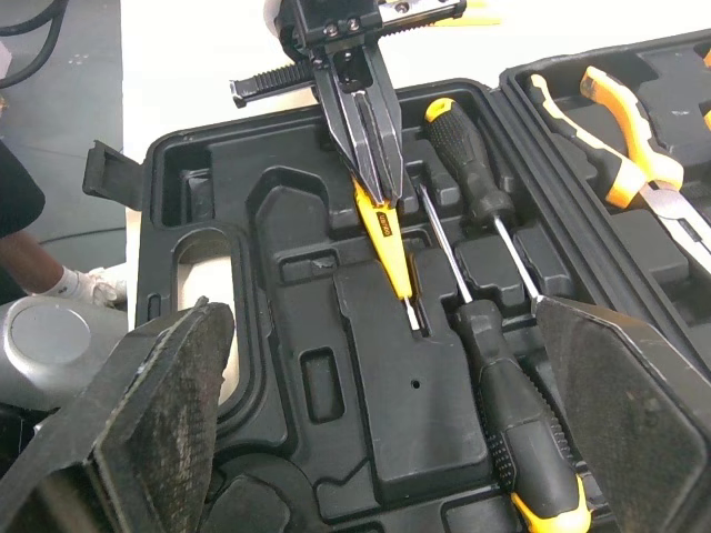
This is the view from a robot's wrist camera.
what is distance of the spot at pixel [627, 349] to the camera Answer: I'd estimate 6.7 cm.
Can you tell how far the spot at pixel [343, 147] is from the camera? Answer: I'd estimate 20.1 cm.
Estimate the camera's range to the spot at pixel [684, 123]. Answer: Estimated at 21.5 cm.
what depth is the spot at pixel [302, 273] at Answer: Around 20.6 cm.
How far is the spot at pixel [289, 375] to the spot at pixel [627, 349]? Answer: About 13.1 cm, straight-line.
